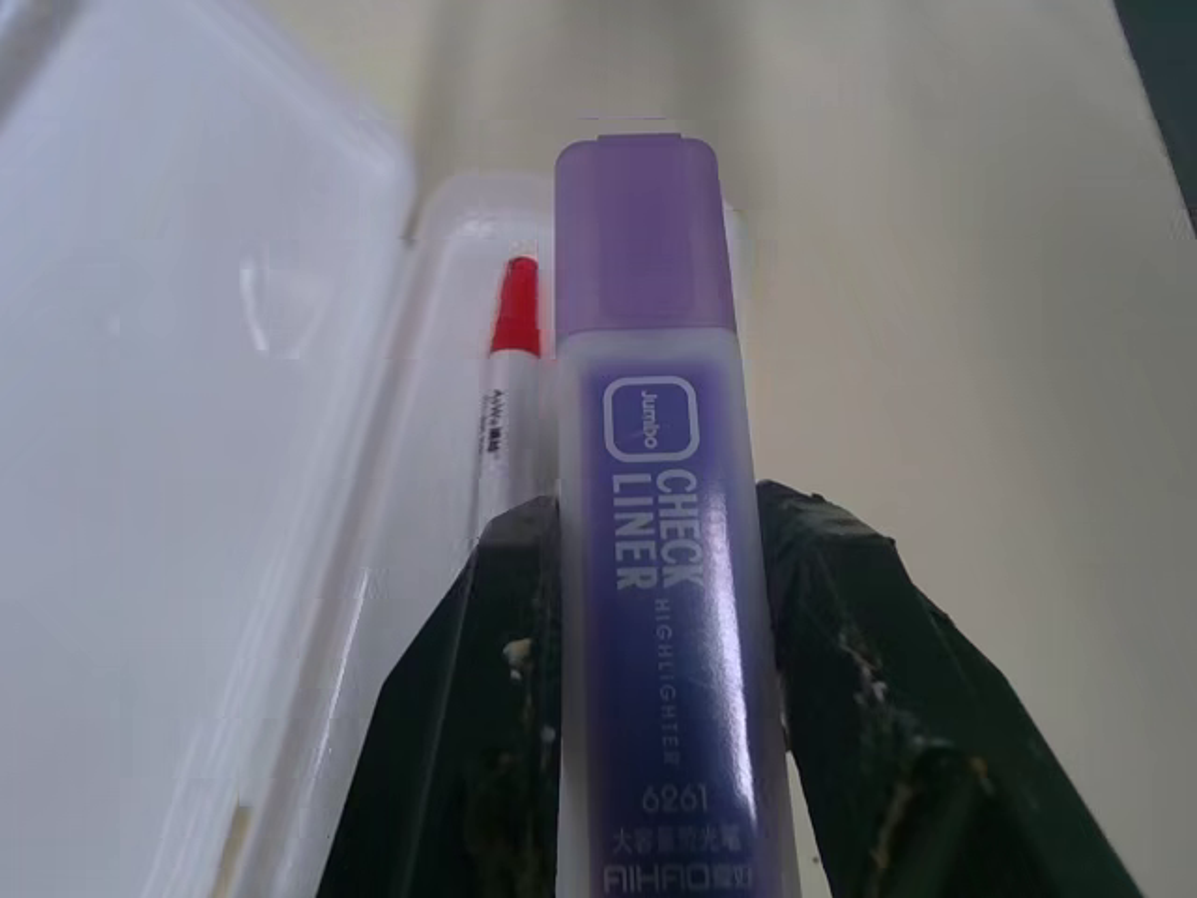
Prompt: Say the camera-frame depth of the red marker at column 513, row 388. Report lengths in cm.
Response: Its depth is about 18.2 cm.

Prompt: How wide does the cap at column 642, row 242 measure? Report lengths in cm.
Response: Looks like 2.3 cm.

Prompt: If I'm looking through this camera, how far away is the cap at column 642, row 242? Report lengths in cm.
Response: Somewhere near 9.9 cm.

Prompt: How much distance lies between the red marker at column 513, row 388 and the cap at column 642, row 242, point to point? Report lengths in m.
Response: It's about 0.088 m.

